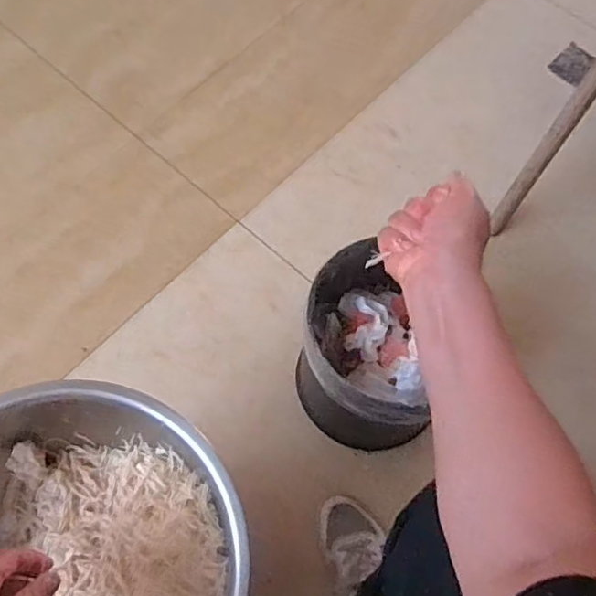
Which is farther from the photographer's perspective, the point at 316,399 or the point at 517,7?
the point at 517,7

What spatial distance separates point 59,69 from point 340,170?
23.90 inches

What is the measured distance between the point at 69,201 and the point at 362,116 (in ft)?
1.878

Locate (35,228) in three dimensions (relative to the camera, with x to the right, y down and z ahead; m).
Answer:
(-0.482, -0.126, 1.042)

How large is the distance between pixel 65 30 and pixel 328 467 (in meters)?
1.040

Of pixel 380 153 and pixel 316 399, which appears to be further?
pixel 380 153

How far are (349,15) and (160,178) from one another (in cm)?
57.3

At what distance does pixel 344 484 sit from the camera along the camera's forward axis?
861 mm

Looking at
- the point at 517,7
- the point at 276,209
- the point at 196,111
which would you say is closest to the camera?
the point at 276,209

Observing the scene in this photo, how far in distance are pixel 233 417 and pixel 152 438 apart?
29.5 centimetres

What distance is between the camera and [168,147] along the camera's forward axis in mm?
1097

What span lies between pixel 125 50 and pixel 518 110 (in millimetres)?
777

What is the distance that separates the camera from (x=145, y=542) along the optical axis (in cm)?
53.2

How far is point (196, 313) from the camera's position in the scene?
0.946 m

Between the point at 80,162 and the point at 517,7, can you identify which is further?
the point at 517,7

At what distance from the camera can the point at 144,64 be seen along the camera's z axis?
118.9 centimetres

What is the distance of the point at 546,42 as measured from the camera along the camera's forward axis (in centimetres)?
122.8

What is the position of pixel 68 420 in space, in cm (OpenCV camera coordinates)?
(-25.4, 13.5, 61.4)

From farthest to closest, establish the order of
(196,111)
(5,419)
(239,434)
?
(196,111) → (239,434) → (5,419)

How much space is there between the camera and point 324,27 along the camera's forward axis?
1279mm

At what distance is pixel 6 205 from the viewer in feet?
3.490

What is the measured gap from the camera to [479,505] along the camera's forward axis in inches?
14.52

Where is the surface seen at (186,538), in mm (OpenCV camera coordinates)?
(-109, 234, 536)
